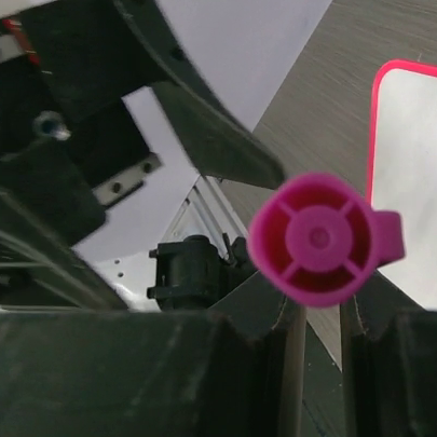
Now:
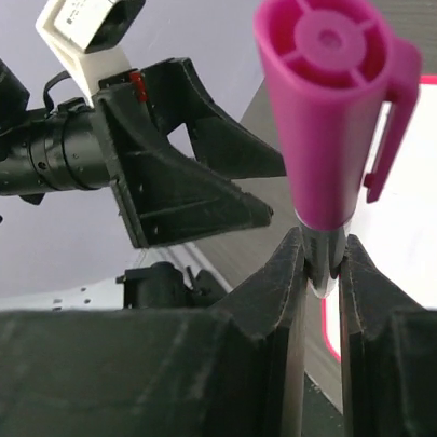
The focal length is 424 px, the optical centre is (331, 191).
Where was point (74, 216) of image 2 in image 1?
hidden
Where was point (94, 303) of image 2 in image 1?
[127, 277]
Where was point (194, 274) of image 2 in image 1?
[231, 242]
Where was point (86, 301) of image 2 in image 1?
[120, 275]
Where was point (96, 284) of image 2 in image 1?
[130, 257]
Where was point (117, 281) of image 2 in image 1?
[150, 254]
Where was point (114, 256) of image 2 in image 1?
[155, 208]
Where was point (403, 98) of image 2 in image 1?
moved
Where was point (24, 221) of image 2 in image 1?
hidden
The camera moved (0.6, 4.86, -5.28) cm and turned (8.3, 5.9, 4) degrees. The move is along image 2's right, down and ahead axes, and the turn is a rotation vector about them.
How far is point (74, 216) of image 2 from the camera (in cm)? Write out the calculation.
In image 1: hidden, so can't triangulate
Depth ≈ 72.8 cm
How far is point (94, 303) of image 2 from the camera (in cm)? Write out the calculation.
In image 1: (127, 277)
Lens distortion: small
With the camera's turn undone = (127, 277) rotated by (-8.3, -5.9, -4) degrees = (69, 368)
Shift in y = 368 − 303 = 65 px
Pixels from centre = 368 − 191 = 177 px
Depth = (focal length × move down − pixels from centre × move ahead) / shift = (424 × 4.86 − 177 × (-5.28)) / 65 = (2060.64 − (-934.56)) / 65 = 2995.2 / 65 = 46.1 cm
